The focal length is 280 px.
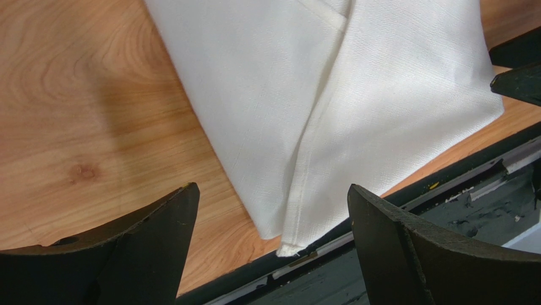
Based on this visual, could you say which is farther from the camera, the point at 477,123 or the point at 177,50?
the point at 477,123

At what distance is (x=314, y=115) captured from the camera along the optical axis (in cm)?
19.5

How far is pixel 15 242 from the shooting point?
156mm

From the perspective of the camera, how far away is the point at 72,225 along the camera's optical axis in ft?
0.537

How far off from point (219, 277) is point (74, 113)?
6.40 inches

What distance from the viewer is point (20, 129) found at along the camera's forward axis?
0.139m

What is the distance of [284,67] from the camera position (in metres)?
0.176

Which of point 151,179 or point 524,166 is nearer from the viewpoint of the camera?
point 151,179

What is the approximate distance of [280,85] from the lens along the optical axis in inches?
7.06

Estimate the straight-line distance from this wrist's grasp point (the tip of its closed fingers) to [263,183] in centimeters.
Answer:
5.0

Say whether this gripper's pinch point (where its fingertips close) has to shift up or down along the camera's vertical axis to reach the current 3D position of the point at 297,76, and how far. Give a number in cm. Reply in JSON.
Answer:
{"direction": "up", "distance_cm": 7.0}

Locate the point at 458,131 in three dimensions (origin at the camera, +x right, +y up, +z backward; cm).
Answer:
(14.7, 1.9, -21.7)

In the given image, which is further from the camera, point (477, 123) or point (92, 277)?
point (477, 123)

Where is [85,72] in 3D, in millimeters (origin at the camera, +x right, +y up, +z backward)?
(-98, 43, -140)

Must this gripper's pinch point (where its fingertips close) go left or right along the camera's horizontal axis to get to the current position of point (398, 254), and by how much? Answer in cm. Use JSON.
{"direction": "right", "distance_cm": 4.1}

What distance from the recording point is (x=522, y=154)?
0.311 metres

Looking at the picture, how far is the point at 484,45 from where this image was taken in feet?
0.682

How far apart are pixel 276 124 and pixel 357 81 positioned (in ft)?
0.208

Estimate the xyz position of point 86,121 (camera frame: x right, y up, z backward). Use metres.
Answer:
(-0.102, 0.018, -0.148)

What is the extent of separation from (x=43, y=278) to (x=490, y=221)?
1.336ft

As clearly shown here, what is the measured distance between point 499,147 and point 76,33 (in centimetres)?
38.6

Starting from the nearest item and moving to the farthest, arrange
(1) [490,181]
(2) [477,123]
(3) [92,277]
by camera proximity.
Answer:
(3) [92,277] → (2) [477,123] → (1) [490,181]

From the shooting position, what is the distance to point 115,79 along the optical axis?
0.480 feet

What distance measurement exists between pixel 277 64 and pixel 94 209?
0.143 metres

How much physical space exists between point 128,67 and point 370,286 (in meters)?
0.160

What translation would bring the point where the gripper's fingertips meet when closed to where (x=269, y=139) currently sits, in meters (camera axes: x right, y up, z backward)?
(-0.003, 0.030, -0.041)

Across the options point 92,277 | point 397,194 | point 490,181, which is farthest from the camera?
point 490,181
